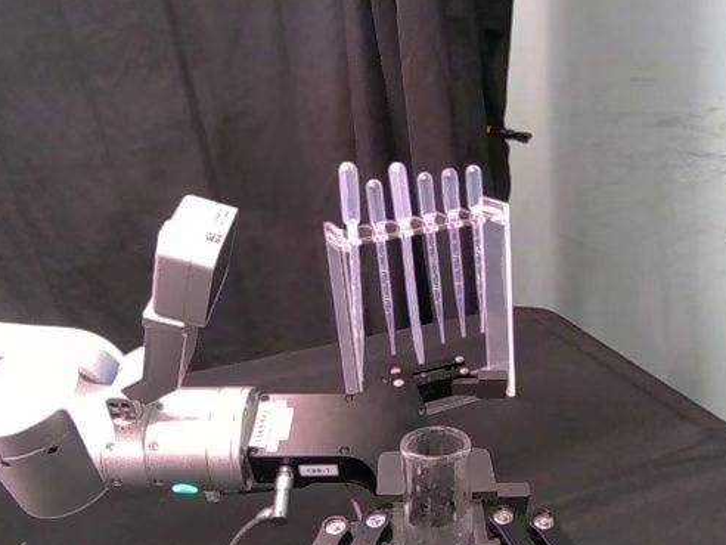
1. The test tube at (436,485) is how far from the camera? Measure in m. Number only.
0.142
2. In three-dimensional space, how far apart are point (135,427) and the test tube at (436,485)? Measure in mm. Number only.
222
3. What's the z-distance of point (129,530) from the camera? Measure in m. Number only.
0.450
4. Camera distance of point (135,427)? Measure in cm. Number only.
31.4
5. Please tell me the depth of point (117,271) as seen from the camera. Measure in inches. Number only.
45.6
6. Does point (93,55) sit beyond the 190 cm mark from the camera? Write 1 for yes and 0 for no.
0
